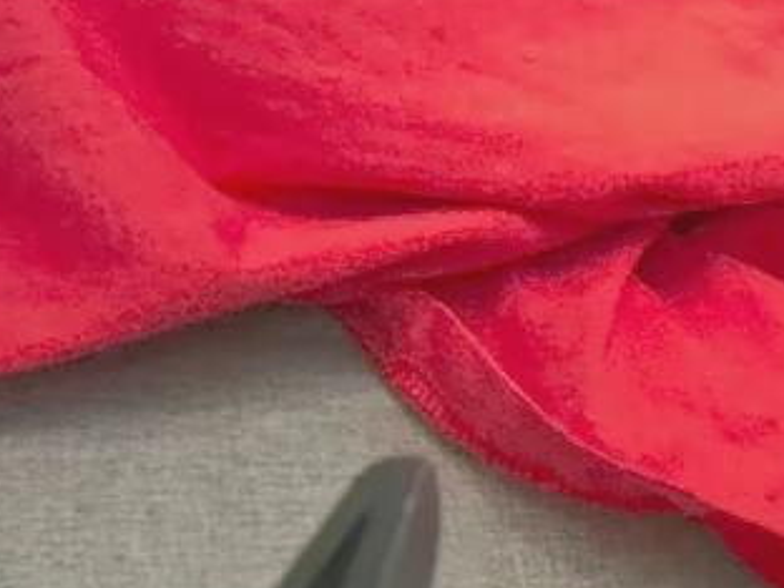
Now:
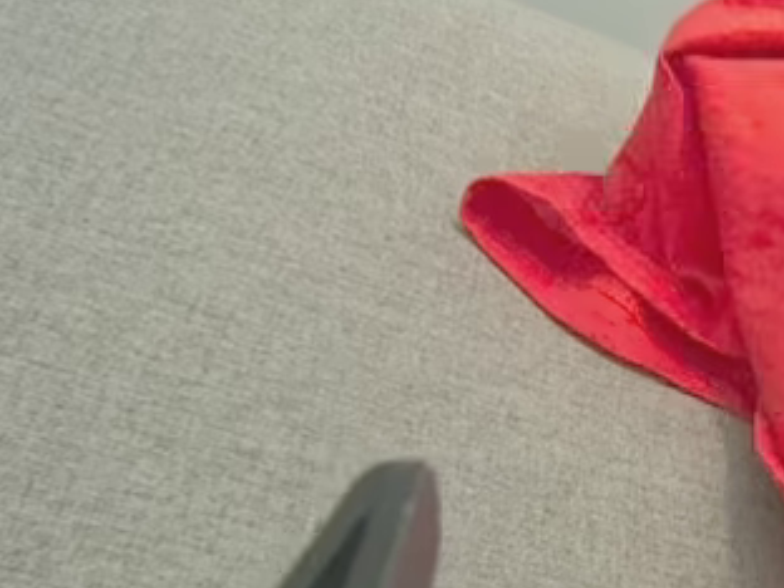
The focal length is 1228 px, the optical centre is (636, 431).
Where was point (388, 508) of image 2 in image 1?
on the gripper
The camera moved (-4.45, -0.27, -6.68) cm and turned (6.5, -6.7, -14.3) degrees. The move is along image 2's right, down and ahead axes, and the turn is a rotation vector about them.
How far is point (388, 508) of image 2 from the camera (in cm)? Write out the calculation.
Same point in image 1: it moves with the camera, so can't triangulate
Depth by eye ≈ 9.7 cm
